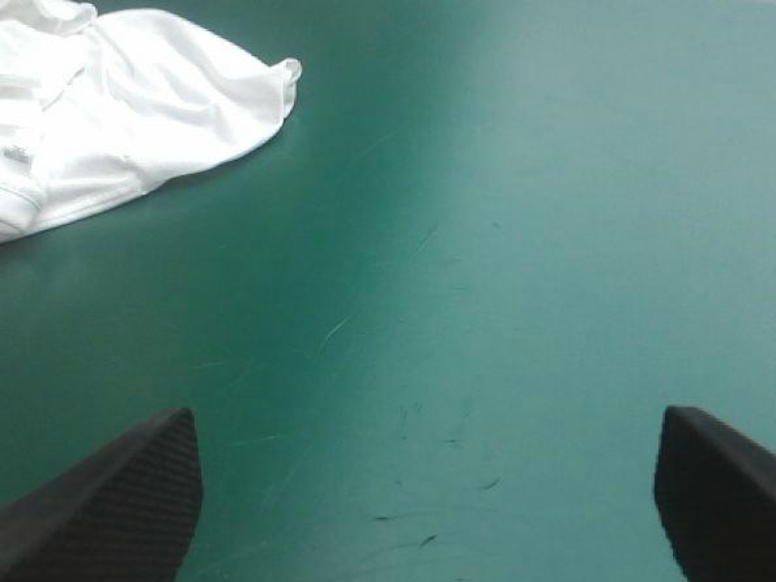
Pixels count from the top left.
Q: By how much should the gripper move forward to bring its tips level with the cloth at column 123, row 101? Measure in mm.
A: 338mm from the fingertips.
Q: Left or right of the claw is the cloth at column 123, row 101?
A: Hmm, left.
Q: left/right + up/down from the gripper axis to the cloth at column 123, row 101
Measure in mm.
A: Move the gripper 194mm to the left and 34mm up.
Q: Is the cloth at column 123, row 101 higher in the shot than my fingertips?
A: Yes.
